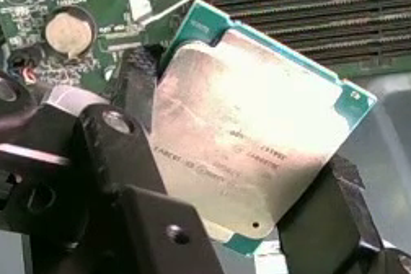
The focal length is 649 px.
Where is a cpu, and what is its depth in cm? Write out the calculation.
Position in the image: (247, 146)
Edge pixels: (155, 89), (313, 177)
Size in the image = sqrt((313 - 155)^2 + (177 - 89)^2) = 181 px
True size: about 4.2 cm
Depth = focal length * true size / size in the image = 649 * 4.2 / 181 = 15.1 cm
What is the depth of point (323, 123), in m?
0.144
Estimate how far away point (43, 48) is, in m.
0.289
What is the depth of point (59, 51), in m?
0.289
